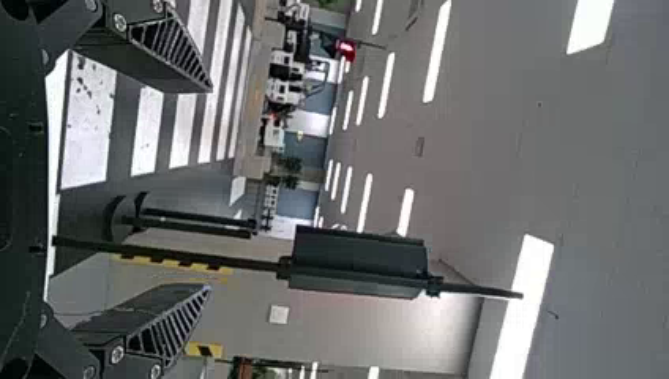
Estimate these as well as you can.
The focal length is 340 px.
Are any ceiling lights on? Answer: Yes, several are lit.
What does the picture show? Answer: A sideways view of a large, brightly lit indoor space, with black gripper fingers and a dark rod carrying a thick block-like section in front.
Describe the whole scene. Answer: The view is turned on its side and shows a large indoor space with a grey ceiling and rows of bright lights. Black gripper fingers reach in from the left, near a dark rod with a thicker block-like section. White stripes cover a dark surface at the upper left, and white equipment stands in the background.
whats closer to the camera the point at column 131, row 195 or the striped crossing at column 89, row 125
Answer in a sentence. Answer: Weighing the point at column 131, row 195 against the striped crossing at column 89, row 125 for camera distance, the nearer is the striped crossing at column 89, row 125.
What is the distance between the camera and the pole at column 358, row 262? Answer in a sentence. Answer: The estimated depth of the pole at column 358, row 262 from the camera is 1.73 metres.
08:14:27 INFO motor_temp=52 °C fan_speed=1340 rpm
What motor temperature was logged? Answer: The logged motor temperature was 52 °C.
